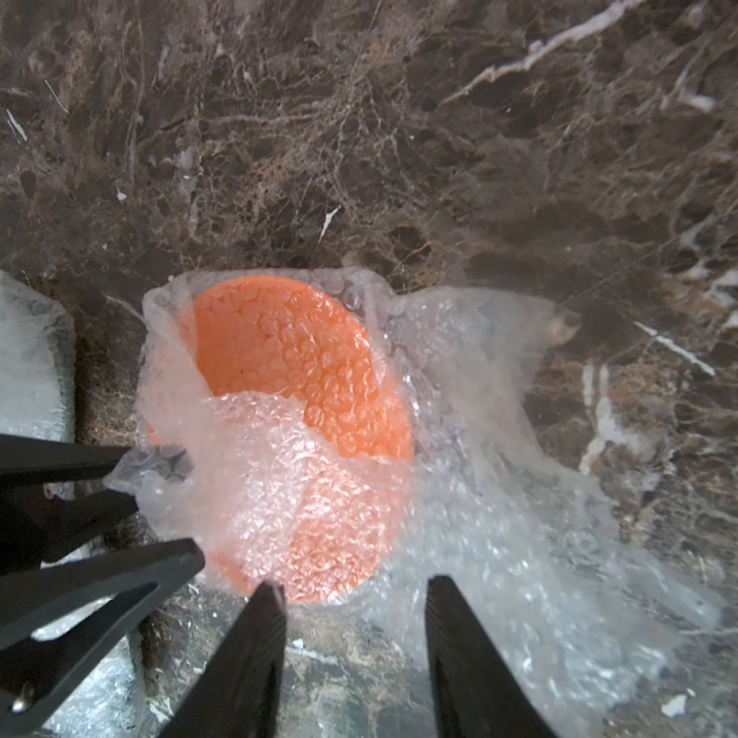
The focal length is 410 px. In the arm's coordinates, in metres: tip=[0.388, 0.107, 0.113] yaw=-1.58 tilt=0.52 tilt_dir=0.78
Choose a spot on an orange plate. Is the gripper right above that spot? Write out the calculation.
Orange plate: at (280, 339)
Spot straight below the gripper: (441, 463)
Offset right in the image ≈ -0.069 m
Offset up in the image ≈ 0.051 m
Image right, in the arm's axes = (cos(yaw), sin(yaw)) = (cos(-1.58), sin(-1.58)) = (-0.009, -1.000)
Image up, in the arm's axes = (-sin(yaw), cos(yaw)) = (1.000, -0.009)
Move = offset right × image right + offset up × image up = -0.069 × (-0.009, -1.000) + 0.051 × (1.000, -0.009) = (0.052, 0.069) m
Goal = tip + move = (0.388, 0.107) + (0.052, 0.069) = (0.440, 0.176) m
Length of the move = √(0.052² + 0.069²) = 0.086 m
Lined up (within 0.02 m)? 0.086 ≥ 0.02, so no
